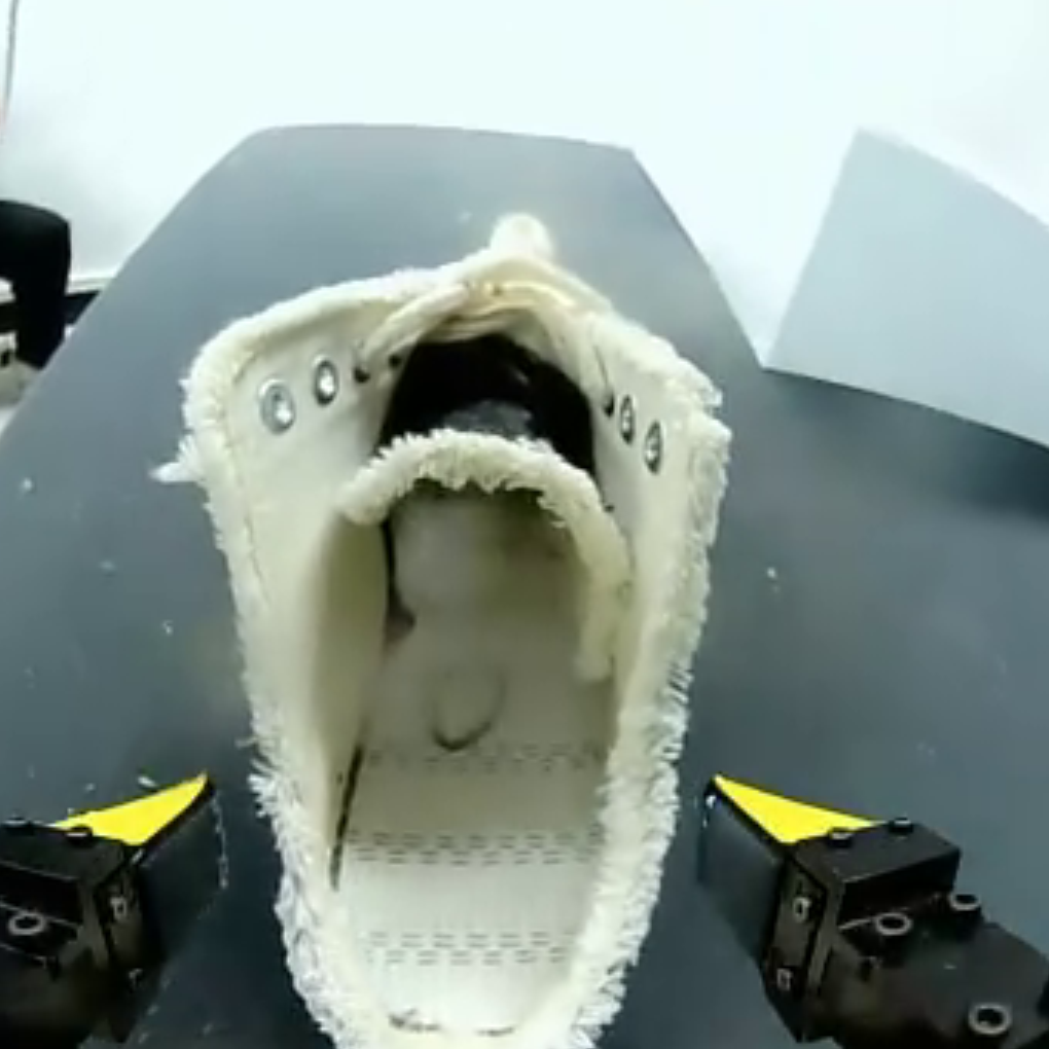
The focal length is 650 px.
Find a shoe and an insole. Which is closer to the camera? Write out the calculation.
Shoe: pixel (458, 467), depth ≈ 11.2 cm
Insole: pixel (473, 812), depth ≈ 14.8 cm
Comparison: 11.2 < 14.8
Answer: shoe
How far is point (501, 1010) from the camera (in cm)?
11.8
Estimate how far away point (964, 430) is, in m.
0.299
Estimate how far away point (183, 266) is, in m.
0.321
